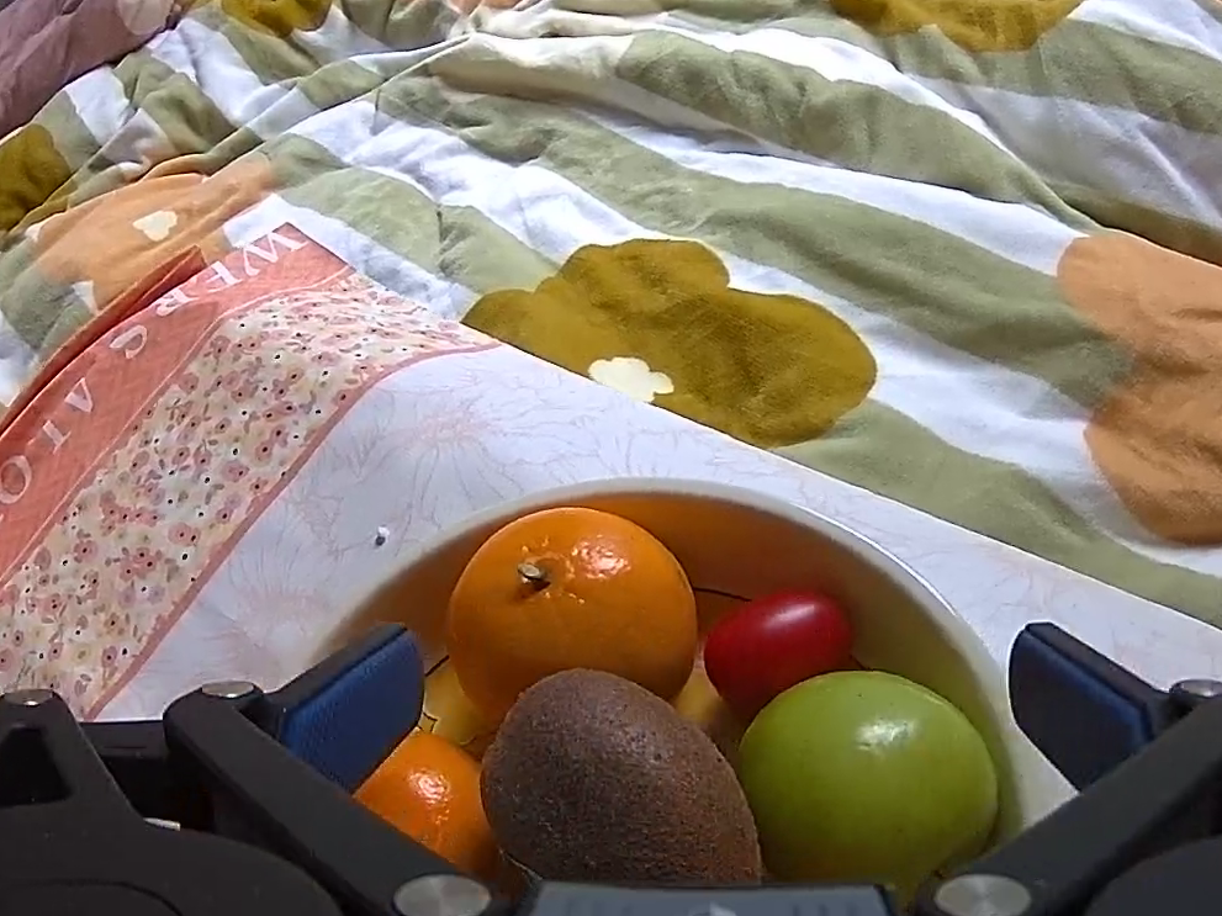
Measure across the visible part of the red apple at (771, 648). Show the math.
Physical span ≈ 3.8 cm
Endpoints: (711, 681), (844, 611)
Apparent span = √((844 − 711)² + (681 − 611)²) = 150 px
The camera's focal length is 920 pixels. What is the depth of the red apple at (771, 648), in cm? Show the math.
Depth = focal length × physical span ÷ apparent span = 920 × 3.8 ÷ 150 = 23.3 cm
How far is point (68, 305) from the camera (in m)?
0.725
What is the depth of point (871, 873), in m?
0.159
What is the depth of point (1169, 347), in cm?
47.5
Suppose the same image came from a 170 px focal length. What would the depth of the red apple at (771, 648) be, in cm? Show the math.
Depth = focal length × physical span ÷ apparent span = 170 × 3.8 ÷ 150 = 4.3 cm
